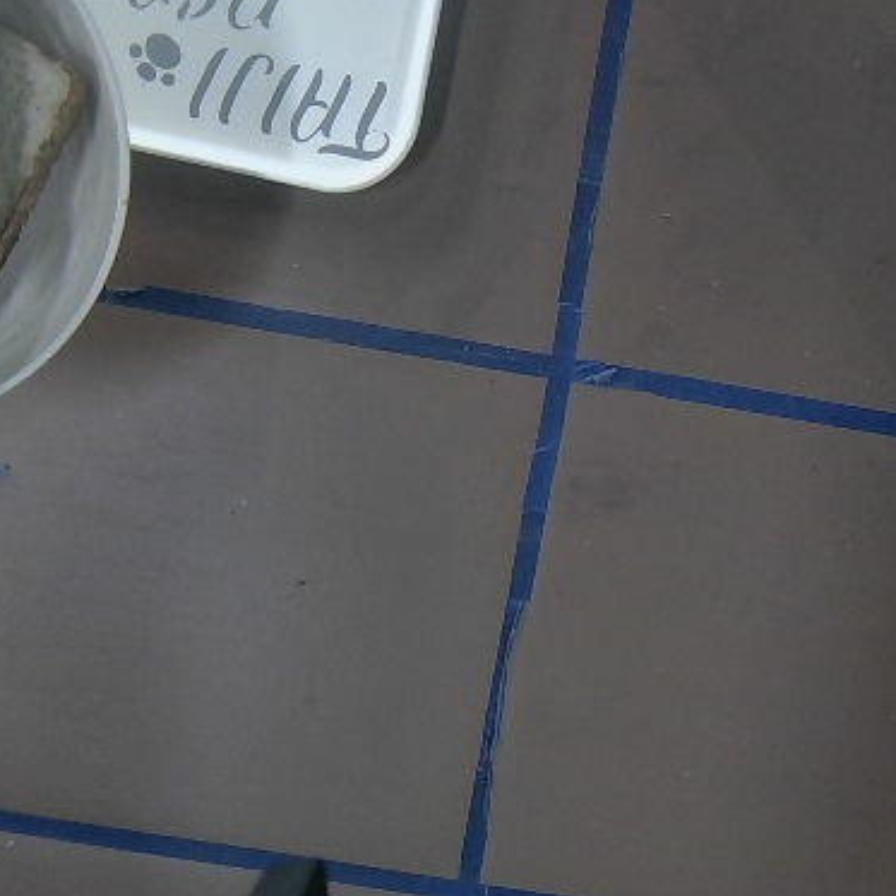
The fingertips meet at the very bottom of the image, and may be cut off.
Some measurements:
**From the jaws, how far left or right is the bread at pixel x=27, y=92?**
It comes to 17.9 centimeters left.

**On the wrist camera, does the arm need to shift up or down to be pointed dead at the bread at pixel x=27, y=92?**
In the picture, up.

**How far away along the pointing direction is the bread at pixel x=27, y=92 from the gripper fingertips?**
The bread at pixel x=27, y=92 is 19.3 centimeters ahead.

